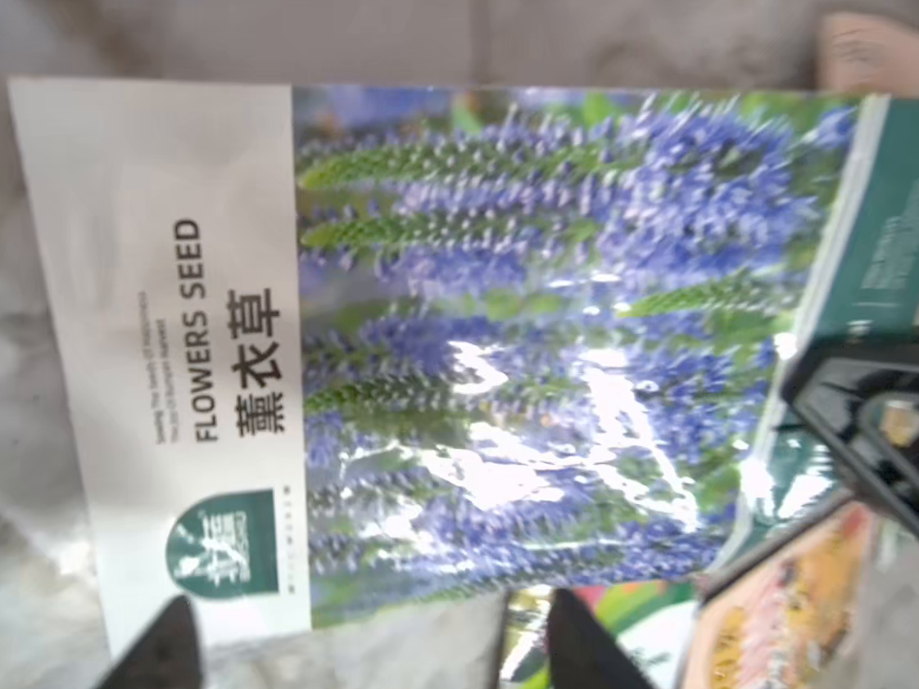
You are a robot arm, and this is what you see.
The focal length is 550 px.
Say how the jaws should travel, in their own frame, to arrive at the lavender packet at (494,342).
right by 2.4 cm, up by 3.0 cm, forward by 3.8 cm
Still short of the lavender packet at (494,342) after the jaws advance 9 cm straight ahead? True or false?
false
